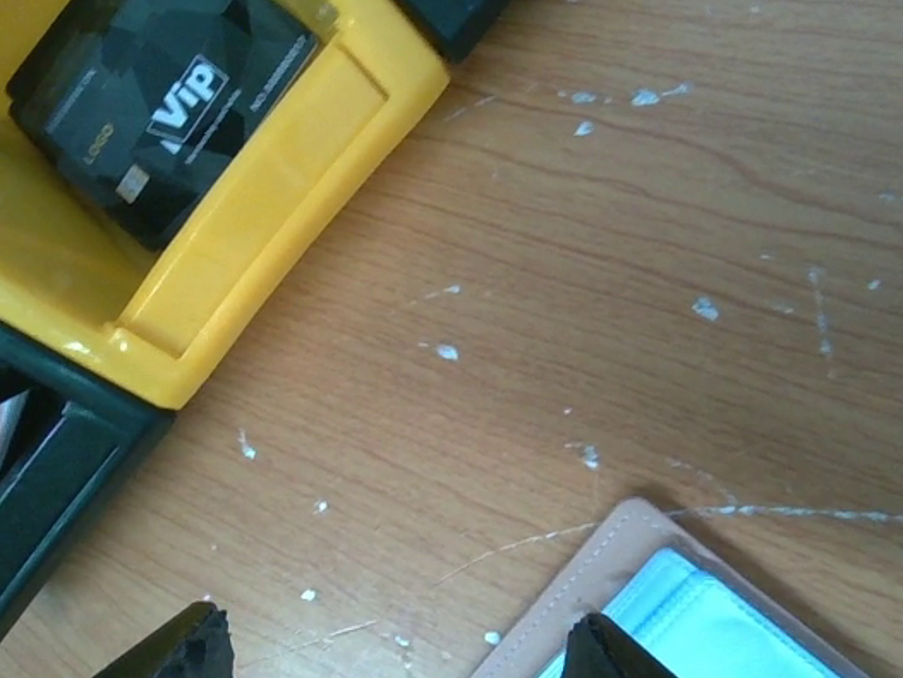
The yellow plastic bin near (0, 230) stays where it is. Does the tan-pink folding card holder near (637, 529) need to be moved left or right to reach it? Left.
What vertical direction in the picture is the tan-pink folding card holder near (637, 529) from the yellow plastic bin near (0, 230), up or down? Down.
